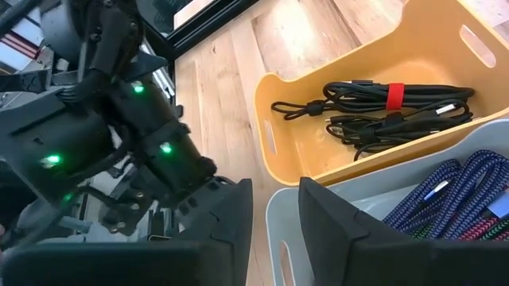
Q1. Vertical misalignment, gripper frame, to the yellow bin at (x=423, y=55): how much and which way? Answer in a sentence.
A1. The TCP, moving up or down in the tool frame to center on the yellow bin at (x=423, y=55), needs to go 5.0 centimeters up.

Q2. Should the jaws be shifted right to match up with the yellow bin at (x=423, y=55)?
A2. Yes

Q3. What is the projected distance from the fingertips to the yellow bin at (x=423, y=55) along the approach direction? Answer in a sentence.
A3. The approach-axis offset between the TCP and the yellow bin at (x=423, y=55) is 19.6 centimeters.

